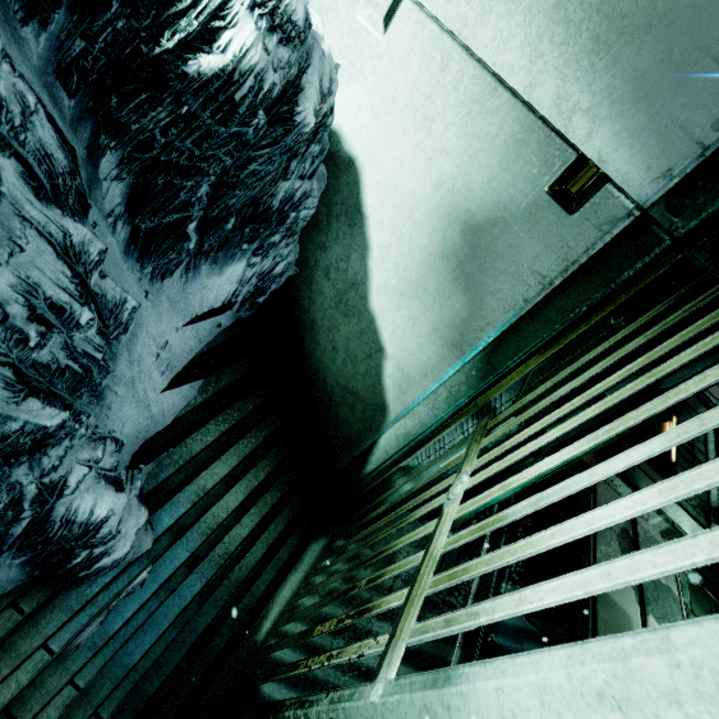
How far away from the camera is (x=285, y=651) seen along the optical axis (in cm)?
236

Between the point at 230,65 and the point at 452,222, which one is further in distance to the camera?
the point at 452,222

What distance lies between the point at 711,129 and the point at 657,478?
6383 millimetres

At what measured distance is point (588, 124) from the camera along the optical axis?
138 centimetres

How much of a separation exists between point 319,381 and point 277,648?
1.37 m

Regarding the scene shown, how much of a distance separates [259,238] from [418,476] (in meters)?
1.64

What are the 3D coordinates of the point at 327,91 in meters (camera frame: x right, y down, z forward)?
(-0.10, -0.90, 1.36)

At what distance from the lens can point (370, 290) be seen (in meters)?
2.09

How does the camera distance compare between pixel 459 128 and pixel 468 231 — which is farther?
pixel 468 231

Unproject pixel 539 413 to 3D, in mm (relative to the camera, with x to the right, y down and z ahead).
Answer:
(875, 257, 1946)

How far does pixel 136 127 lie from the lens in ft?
3.34

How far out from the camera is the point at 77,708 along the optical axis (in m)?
1.61

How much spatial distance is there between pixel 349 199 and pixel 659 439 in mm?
1565

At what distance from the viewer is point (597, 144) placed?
4.57 feet

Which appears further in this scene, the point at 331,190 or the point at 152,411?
the point at 331,190

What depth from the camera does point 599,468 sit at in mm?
1013

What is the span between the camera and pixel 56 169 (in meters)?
0.88

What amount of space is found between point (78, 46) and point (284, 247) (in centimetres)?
117

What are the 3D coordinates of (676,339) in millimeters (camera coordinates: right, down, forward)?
(938, -62, 1168)

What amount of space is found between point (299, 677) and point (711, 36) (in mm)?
3273

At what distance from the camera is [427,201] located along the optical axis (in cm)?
176

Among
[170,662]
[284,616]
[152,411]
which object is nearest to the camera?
[152,411]

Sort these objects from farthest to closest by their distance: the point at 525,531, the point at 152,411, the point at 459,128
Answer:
the point at 525,531 → the point at 152,411 → the point at 459,128
